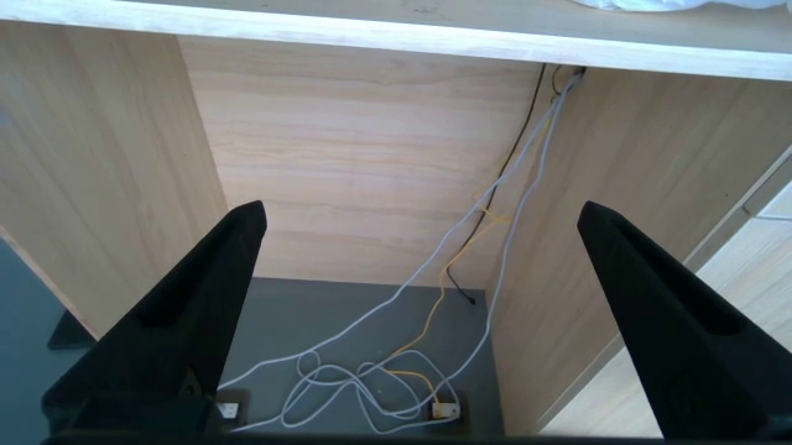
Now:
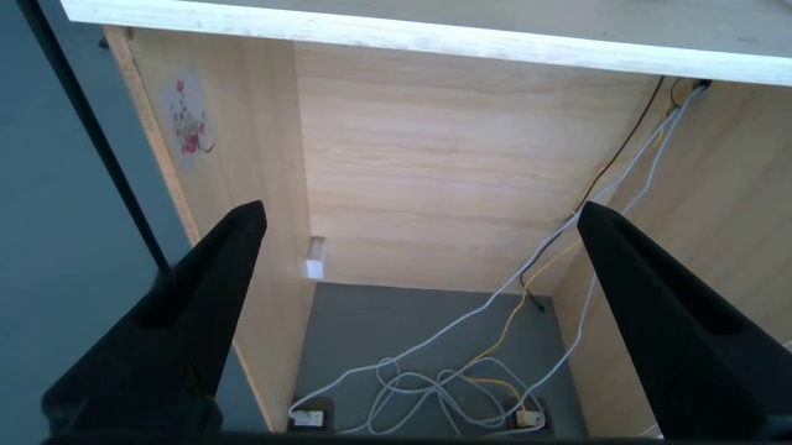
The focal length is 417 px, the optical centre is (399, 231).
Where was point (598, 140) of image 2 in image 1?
[496, 130]
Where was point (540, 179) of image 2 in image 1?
[447, 171]
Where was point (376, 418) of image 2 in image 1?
[290, 410]
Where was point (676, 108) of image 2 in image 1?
[557, 95]
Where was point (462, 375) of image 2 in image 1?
[382, 367]
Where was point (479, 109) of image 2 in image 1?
[371, 100]
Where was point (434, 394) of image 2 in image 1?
[352, 387]
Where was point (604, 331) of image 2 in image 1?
[516, 323]
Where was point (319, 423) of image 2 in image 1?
[233, 415]
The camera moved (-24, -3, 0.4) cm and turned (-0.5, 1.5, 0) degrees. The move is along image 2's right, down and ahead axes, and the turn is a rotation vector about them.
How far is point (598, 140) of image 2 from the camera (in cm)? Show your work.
Same point in image 1: (496, 130)
Lens distortion: small
With the camera's turn undone = (496, 130) rotated by (0.5, -1.5, 0) degrees = (485, 127)
Shift in x = 485 - 598 = -113 px
Pixels from centre = 485 - 399 = 86 px
Depth = (focal length × move right - pixels from centre × move ahead) / shift = (417 × (-24) - 86 × 0.4) / (-113) = (-10008 - 34.4) / (-113) = -10042.4 / (-113) = 88.9 cm
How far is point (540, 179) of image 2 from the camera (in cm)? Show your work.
Same point in image 1: (447, 171)
Lens distortion: small
With the camera's turn undone = (447, 171) rotated by (0.5, -1.5, 0) degrees = (436, 167)
Shift in x = 436 - 540 = -104 px
Pixels from centre = 436 - 399 = 37 px
Depth = (focal length × move right - pixels from centre × move ahead) / shift = (417 × (-24) - 37 × 0.4) / (-104) = (-10008 - 14.8) / (-104) = -10022.8 / (-104) = 96.4 cm
